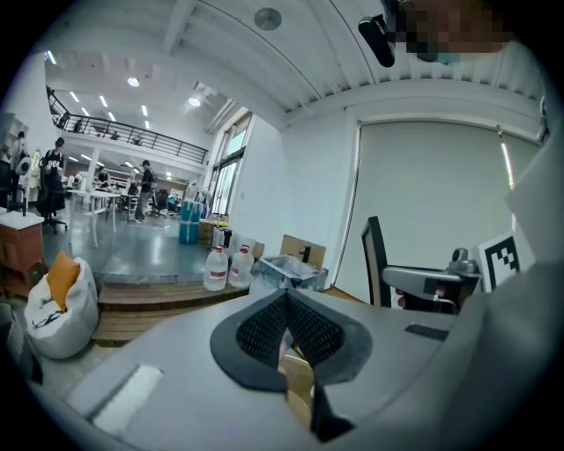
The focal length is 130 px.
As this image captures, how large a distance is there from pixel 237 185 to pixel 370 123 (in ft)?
8.57

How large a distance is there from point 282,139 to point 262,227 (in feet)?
4.77

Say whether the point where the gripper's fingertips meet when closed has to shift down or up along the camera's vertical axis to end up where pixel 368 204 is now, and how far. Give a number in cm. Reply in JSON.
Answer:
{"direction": "up", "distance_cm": 24.4}

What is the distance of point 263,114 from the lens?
1.58 meters

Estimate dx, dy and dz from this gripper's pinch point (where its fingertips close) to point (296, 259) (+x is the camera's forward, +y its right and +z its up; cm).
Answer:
(126.1, 12.3, -32.9)

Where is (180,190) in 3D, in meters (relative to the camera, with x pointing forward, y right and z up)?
(5.457, -5.085, 1.600)

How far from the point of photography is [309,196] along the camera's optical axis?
1.49m

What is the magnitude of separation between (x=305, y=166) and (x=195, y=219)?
7.722ft

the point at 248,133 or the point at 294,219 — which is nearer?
the point at 294,219

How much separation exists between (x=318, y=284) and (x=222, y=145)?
6.35 metres

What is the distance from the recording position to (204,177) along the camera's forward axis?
199.75 inches

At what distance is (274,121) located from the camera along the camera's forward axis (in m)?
1.73

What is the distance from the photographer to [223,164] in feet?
14.24

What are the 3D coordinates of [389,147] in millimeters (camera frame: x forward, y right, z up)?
(1082, 1127, 810)

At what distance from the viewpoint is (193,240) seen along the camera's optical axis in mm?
2458

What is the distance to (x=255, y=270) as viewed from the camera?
1.15m

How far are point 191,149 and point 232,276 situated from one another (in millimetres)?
6394

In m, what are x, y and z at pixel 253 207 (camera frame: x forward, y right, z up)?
(2.238, -0.528, 0.273)

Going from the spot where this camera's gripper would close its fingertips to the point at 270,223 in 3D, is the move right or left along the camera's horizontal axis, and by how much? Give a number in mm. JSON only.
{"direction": "left", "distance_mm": 196}

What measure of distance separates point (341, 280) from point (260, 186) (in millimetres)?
1829

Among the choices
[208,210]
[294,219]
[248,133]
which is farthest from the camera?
[208,210]

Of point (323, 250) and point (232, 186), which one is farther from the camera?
point (232, 186)

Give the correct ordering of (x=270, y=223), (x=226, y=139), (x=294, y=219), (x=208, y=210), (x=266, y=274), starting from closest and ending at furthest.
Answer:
1. (x=266, y=274)
2. (x=294, y=219)
3. (x=270, y=223)
4. (x=208, y=210)
5. (x=226, y=139)

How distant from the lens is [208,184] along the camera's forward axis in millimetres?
5132

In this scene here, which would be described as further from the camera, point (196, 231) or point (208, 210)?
point (208, 210)

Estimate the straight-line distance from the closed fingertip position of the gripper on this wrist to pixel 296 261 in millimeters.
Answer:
1285

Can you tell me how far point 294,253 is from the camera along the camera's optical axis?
1.52 m
